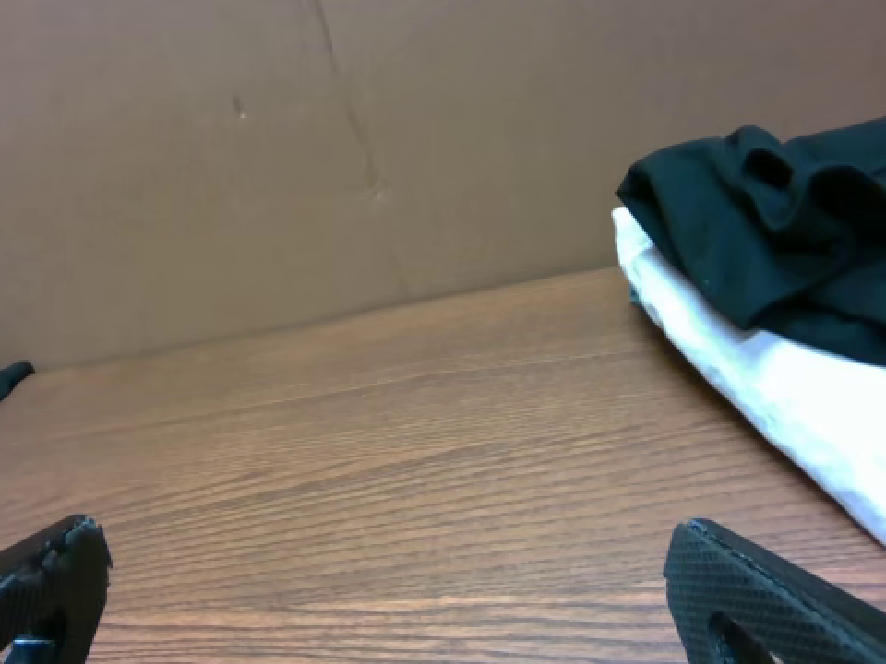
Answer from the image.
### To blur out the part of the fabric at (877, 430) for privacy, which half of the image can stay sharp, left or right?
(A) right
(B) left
(B)

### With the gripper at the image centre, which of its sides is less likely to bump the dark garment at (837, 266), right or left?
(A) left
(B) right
(A)

